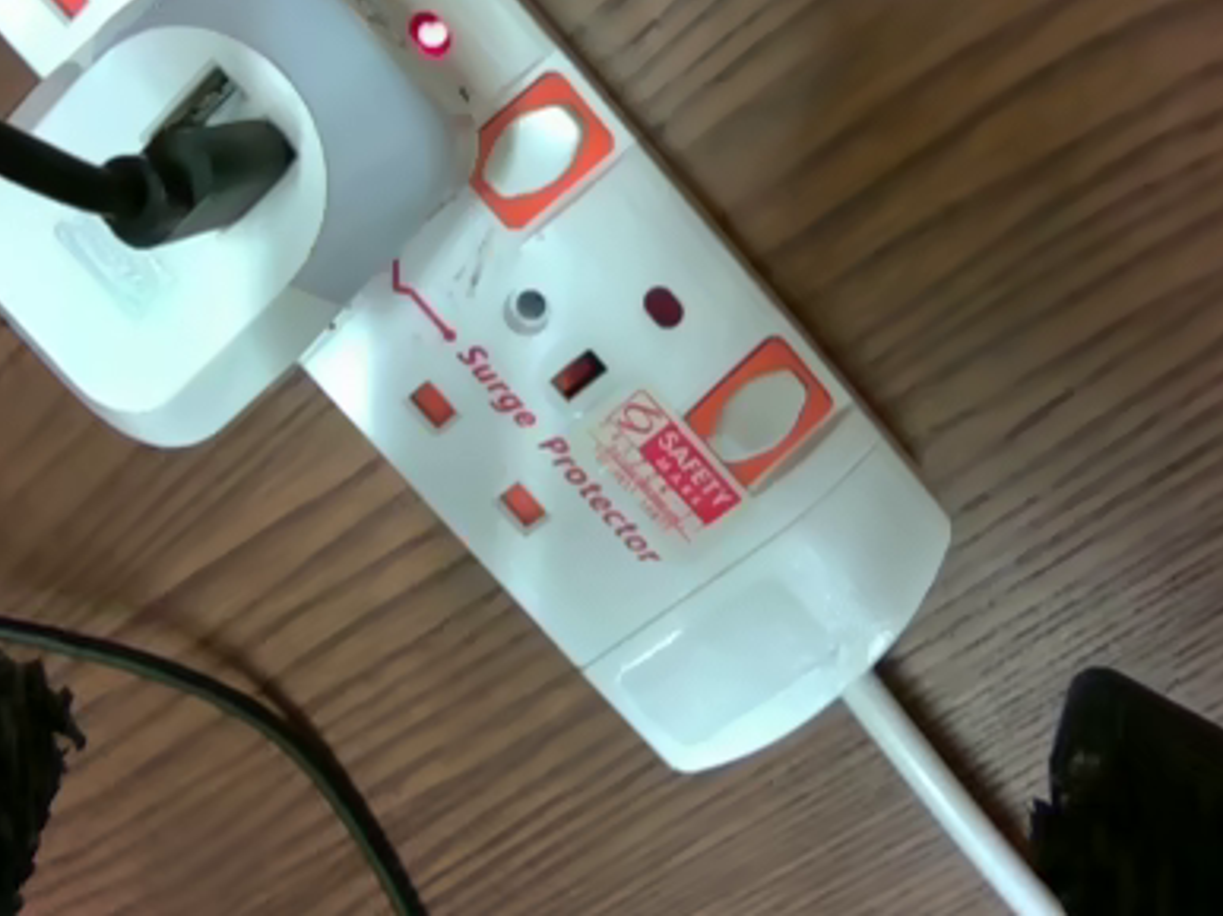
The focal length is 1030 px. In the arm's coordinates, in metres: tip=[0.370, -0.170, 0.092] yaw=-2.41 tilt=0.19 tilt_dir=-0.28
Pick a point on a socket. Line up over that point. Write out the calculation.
Socket: at (603, 378)
Spot straight below the gripper: (609, 441)
Error right in the image ≈ -0.001 m
Error up in the image ≈ 0.011 m
Image right, in the arm's axes = (cos(yaw), sin(yaw)) = (cos(-2.41), sin(-2.41)) = (-0.744, -0.668)
Image up, in the arm's axes = (-sin(yaw), cos(yaw)) = (0.668, -0.744)
Move = error right × image right + error up × image up = -0.001 × (-0.744, -0.668) + 0.011 × (0.668, -0.744) = (0.008, -0.008) m
New position = tip + move = (0.370, -0.170) + (0.008, -0.008) = (0.378, -0.178) m
Distance to move = √(0.008² + (-0.008)²) = 0.011 m
Already lined up (within 0.02 m)? 0.011 < 0.02, so yes
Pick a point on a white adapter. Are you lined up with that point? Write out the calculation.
White adapter: at (156, 328)
Spot straight below the gripper: (609, 441)
Error right in the image ≈ -0.059 m
Error up in the image ≈ 0.024 m
Image right, in the arm's axes = (cos(yaw), sin(yaw)) = (cos(-2.41), sin(-2.41)) = (-0.744, -0.668)
Image up, in the arm's axes = (-sin(yaw), cos(yaw)) = (0.668, -0.744)
Move = error right × image right + error up × image up = -0.059 × (-0.744, -0.668) + 0.024 × (0.668, -0.744) = (0.060, 0.022) m
New position = tip + move = (0.370, -0.170) + (0.060, 0.022) = (0.430, -0.148) m
Distance to move = √(0.060² + 0.022²) = 0.064 m
Lined up (within 0.02 m)? 0.064 ≥ 0.02, so no
